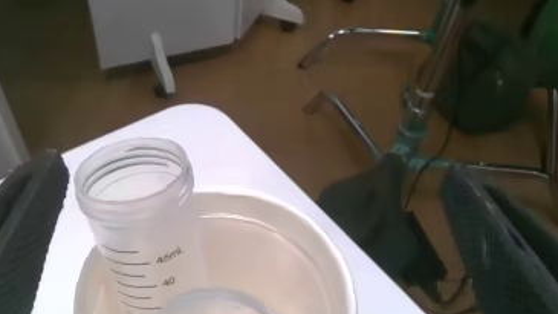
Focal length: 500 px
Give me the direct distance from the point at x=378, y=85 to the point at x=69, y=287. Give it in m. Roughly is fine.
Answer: The 3D distance between the point at x=378, y=85 and the point at x=69, y=287 comes to 1.33 m.
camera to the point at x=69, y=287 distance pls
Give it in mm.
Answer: The point at x=69, y=287 lies at roughly 218 mm from the camera.
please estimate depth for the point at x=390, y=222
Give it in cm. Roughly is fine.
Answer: The point at x=390, y=222 sits 94 cm from the camera.
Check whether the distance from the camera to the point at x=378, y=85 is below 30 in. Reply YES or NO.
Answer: NO
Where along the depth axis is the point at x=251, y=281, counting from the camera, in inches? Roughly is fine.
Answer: Seen from the camera, the point at x=251, y=281 lies at a depth of 6 in.
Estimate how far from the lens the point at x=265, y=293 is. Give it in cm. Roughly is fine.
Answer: Relative to the camera, the point at x=265, y=293 sits at a depth of 14 cm.
